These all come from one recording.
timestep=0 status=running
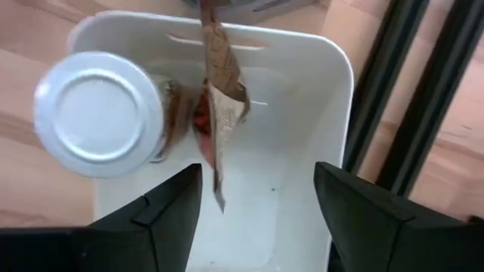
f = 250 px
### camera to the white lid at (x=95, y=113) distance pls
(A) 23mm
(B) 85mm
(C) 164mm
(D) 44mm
(B) 85mm

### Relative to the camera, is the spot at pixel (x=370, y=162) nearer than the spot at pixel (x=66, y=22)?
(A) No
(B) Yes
(A) No

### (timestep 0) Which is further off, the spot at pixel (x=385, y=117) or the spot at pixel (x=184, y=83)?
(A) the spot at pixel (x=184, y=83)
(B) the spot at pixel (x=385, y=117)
(B) the spot at pixel (x=385, y=117)

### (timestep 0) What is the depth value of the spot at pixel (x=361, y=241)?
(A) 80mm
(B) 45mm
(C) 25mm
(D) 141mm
(A) 80mm

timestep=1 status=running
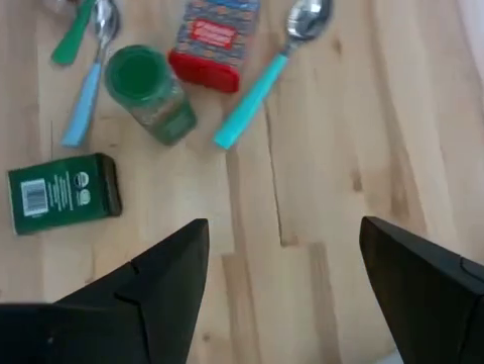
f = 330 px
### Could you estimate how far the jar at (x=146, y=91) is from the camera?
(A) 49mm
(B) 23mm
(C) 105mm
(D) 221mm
(D) 221mm

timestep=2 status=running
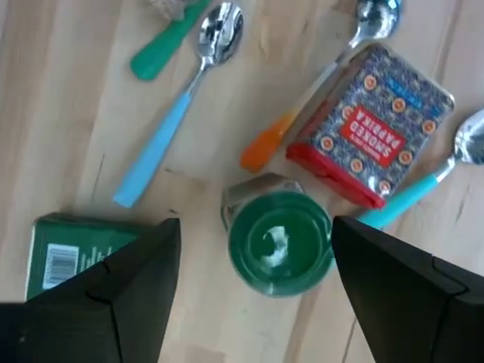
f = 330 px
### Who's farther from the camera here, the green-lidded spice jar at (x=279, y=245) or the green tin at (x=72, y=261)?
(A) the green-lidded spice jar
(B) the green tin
(B) the green tin

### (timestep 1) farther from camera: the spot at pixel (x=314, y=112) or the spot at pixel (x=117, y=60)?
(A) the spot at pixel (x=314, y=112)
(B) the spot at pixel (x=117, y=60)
(A) the spot at pixel (x=314, y=112)

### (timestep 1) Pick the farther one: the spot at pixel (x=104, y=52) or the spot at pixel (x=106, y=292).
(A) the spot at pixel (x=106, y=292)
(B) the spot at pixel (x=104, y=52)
(B) the spot at pixel (x=104, y=52)

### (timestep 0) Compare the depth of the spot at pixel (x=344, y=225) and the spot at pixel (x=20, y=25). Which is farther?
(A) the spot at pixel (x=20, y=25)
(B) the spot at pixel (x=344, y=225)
(A) the spot at pixel (x=20, y=25)

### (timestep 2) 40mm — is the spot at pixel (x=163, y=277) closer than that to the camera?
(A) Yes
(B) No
(B) No

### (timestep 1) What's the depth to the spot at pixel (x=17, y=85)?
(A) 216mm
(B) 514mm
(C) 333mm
(C) 333mm

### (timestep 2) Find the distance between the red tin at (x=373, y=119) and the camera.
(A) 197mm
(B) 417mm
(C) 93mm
(A) 197mm

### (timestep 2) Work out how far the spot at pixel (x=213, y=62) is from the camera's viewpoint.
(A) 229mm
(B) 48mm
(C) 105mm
(A) 229mm

